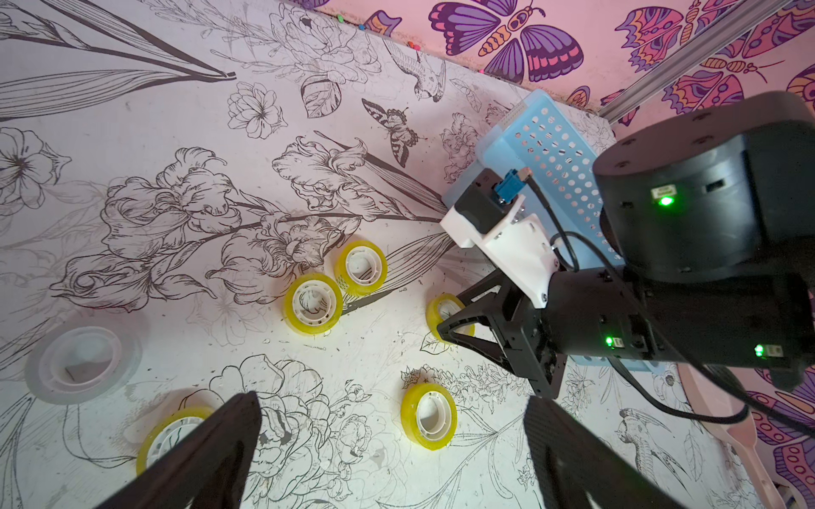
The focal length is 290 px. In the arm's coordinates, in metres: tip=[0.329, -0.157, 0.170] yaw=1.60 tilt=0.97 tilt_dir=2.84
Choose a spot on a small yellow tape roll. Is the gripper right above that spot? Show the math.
Small yellow tape roll: at (428, 405)
Going straight down, the gripper lands at: (309, 399)
Error right in the image: about 0.107 m
Error up in the image: about -0.007 m
Image right, in the arm's axes = (cos(yaw), sin(yaw)) = (cos(1.60), sin(1.60)) = (-0.029, 1.000)
Image up, in the arm's axes = (-sin(yaw), cos(yaw)) = (-1.000, -0.029)
Move = error right * image right + error up * image up = 0.107 * (-0.029, 1.000) + (-0.007) * (-1.000, -0.029) = (0.004, 0.107) m
New position = tip + move = (0.329, -0.157) + (0.004, 0.107) = (0.333, -0.050) m
Length of the move = sqrt(0.004^2 + 0.107^2) = 0.107 m
Lined up (within 0.02 m)? 0.107 >= 0.02, so no
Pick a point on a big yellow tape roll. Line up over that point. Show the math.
Big yellow tape roll: at (312, 303)
Going straight down, the gripper lands at: (309, 399)
Error right in the image: about -0.006 m
Error up in the image: about 0.071 m
Image right, in the arm's axes = (cos(yaw), sin(yaw)) = (cos(1.60), sin(1.60)) = (-0.029, 1.000)
Image up, in the arm's axes = (-sin(yaw), cos(yaw)) = (-1.000, -0.029)
Move = error right * image right + error up * image up = -0.006 * (-0.029, 1.000) + 0.071 * (-1.000, -0.029) = (-0.071, -0.008) m
New position = tip + move = (0.329, -0.157) + (-0.071, -0.008) = (0.258, -0.165) m
Length of the move = sqrt((-0.071)^2 + (-0.008)^2) = 0.071 m
Already lined up (within 0.02 m)? 0.071 >= 0.02, so no
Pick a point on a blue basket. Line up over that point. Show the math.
Blue basket: at (536, 140)
Going straight down, the gripper lands at: (309, 399)
Error right in the image: about 0.261 m
Error up in the image: about 0.299 m
Image right, in the arm's axes = (cos(yaw), sin(yaw)) = (cos(1.60), sin(1.60)) = (-0.029, 1.000)
Image up, in the arm's axes = (-sin(yaw), cos(yaw)) = (-1.000, -0.029)
Move = error right * image right + error up * image up = 0.261 * (-0.029, 1.000) + 0.299 * (-1.000, -0.029) = (-0.307, 0.252) m
New position = tip + move = (0.329, -0.157) + (-0.307, 0.252) = (0.022, 0.095) m
Length of the move = sqrt((-0.307)^2 + 0.252^2) = 0.397 m
Already lined up (within 0.02 m)? 0.397 >= 0.02, so no
